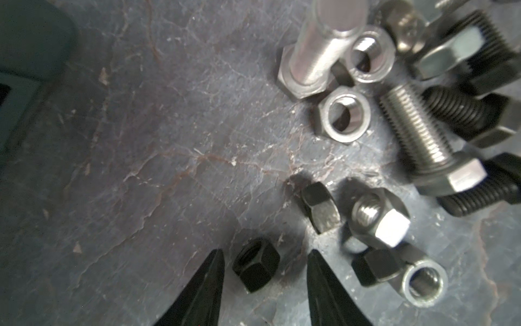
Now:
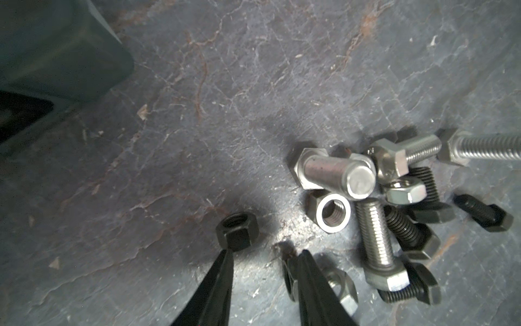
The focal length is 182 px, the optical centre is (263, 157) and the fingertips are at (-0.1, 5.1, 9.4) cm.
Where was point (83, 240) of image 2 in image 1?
[93, 221]
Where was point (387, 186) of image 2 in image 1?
[418, 57]
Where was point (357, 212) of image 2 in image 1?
[382, 110]
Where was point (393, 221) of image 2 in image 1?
[438, 104]
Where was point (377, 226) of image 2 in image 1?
[414, 114]
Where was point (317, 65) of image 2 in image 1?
out of view
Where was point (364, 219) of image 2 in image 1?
[394, 112]
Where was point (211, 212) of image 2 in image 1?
[203, 161]
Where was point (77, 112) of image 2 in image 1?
[48, 98]
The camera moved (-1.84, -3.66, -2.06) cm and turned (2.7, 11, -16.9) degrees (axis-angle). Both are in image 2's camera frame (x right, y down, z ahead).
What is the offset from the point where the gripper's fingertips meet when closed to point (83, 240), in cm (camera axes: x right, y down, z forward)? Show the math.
Match in image 1: (93, 221)
Lens distortion: small
With the camera's turn undone = (93, 221) rotated by (-2.7, -11, 16.9) degrees = (-8, 176)
Disparity in x = -8 − 83 = -91 px
Pixels from centre = -8 − 263 = -271 px
Depth = (focal length × move right − pixels from centre × move ahead) ÷ disparity = (182 × (-1.84) − (-271) × (-2.06)) ÷ (-91) = (-334.88 − 558.26) ÷ (-91) = -893.14 ÷ (-91) = 9.8 cm
Right of the camera ≈ -9.7 cm
Down from the camera ≈ 4.2 cm
From the fingertips = (right, down, depth) − fingertips = (-9.7, 4.2, 9.8) − (-0.1, 5.1, 9.4) = (-9.6, -0.9, 0.4) cm
Is that point where the fingertips would close? no
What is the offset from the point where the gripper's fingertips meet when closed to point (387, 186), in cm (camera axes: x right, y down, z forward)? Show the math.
Match in image 1: (418, 57)
Lens distortion: small, but non-square pixels can throw off triangulation
Estimated depth ≈ 12.1 cm
Right of the camera = (x − centre x) × depth ÷ focal length = (387 − 263) × 12.1 ÷ 182 = 8.2 cm
Down from the camera = (y − centre y) × depth ÷ focal length = (186 − 157) × 12.1 ÷ 182 = 1.9 cm
From the fingertips = (right, down, depth) − fingertips = (8.2, 1.9, 12.1) − (-0.1, 5.1, 9.4) = (8.3, -3.2, 2.7) cm
Is that point where the fingertips would close? no
